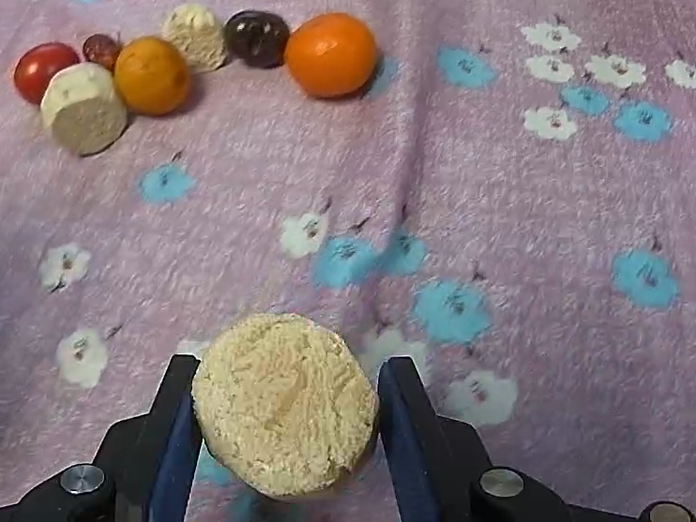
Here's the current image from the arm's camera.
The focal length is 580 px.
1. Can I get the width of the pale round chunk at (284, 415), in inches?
1.3 in
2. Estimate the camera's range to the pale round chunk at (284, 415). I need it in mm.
99 mm
